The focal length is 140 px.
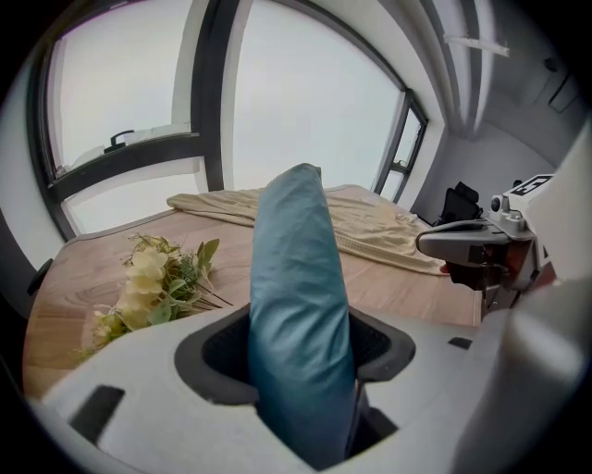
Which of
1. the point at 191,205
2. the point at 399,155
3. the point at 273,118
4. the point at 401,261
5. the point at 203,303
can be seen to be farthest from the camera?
the point at 399,155

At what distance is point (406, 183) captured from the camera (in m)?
1.881

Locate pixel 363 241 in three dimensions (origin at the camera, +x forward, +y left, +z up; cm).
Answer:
(31.0, -16.0, -1.3)

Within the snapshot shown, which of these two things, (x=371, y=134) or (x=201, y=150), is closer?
(x=201, y=150)

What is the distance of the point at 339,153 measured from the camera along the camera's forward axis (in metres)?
0.991

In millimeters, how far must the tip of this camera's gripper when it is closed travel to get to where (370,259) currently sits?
223

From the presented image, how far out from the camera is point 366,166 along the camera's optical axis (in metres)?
1.261

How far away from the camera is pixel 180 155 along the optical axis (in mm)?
450

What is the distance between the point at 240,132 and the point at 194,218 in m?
0.549

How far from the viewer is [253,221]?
31.3cm

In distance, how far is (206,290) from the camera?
17.1 centimetres

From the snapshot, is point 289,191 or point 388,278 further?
point 388,278

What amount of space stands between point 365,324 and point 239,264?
204 mm

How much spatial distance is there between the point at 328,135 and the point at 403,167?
1.557m

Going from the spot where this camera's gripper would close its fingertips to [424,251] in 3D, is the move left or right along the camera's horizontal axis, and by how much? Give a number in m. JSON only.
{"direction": "right", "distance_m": 0.147}

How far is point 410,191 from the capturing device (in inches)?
73.79

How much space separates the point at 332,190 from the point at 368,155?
1011 mm

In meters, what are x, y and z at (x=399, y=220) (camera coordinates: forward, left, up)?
(0.445, -0.379, 0.055)

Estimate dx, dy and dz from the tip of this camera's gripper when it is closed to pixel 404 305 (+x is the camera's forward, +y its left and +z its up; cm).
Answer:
(8.2, -18.1, -6.9)

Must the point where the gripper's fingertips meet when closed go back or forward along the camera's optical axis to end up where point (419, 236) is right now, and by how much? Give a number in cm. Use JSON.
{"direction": "forward", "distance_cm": 3.0}

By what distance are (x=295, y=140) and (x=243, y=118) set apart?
12.95 inches

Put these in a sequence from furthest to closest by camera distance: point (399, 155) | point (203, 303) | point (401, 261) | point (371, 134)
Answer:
1. point (399, 155)
2. point (371, 134)
3. point (401, 261)
4. point (203, 303)

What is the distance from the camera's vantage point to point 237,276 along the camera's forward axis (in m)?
0.204

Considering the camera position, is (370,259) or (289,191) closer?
(289,191)

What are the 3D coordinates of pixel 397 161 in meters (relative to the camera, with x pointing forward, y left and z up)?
(1.509, -1.363, 0.999)

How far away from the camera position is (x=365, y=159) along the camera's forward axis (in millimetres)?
1197
